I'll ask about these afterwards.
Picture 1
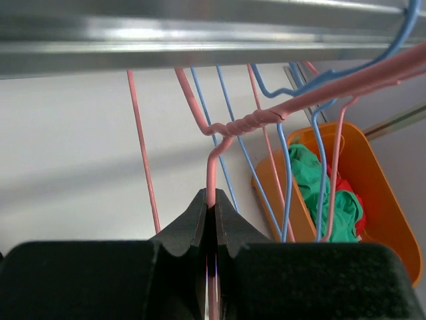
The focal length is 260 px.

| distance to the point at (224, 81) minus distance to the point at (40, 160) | 0.249 m |
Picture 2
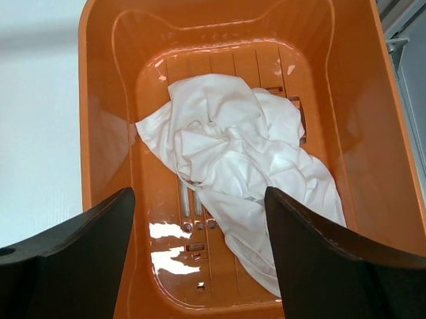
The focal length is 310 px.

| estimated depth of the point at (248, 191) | 0.378 m |
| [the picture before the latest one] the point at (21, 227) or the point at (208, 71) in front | The point at (21, 227) |
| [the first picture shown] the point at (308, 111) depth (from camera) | 0.822 m |
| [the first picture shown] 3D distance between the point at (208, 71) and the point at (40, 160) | 0.465 m |
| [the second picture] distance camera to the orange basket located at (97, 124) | 0.282 m |
